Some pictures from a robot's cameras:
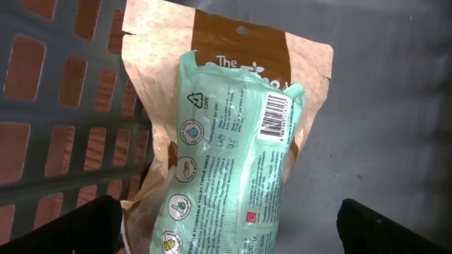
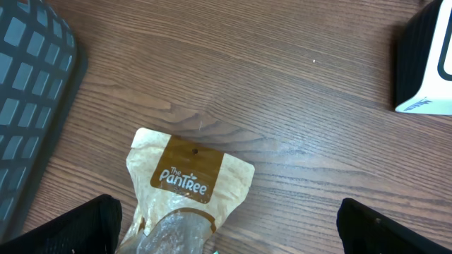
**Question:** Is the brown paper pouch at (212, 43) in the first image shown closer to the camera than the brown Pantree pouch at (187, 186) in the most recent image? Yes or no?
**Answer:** yes

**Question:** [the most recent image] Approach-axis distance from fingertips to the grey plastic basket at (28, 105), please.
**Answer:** 150 millimetres

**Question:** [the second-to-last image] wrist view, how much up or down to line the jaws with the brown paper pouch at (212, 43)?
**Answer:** 56 millimetres up

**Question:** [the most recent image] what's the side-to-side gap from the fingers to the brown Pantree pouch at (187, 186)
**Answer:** 42 millimetres to the left

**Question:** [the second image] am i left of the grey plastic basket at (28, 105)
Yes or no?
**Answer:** no

